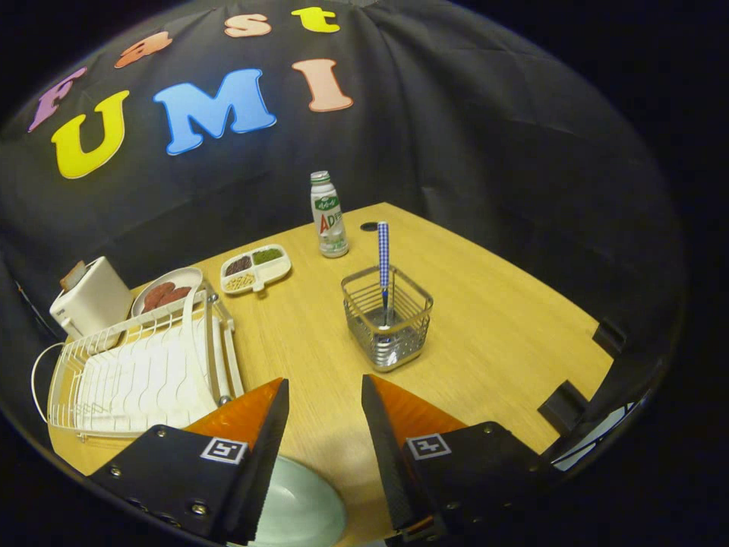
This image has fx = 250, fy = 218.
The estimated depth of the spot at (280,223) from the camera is 77.5 cm.
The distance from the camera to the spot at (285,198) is 74.9 cm.
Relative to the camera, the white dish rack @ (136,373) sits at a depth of 25.2 cm.
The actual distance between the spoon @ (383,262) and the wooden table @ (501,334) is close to 21.1 cm.
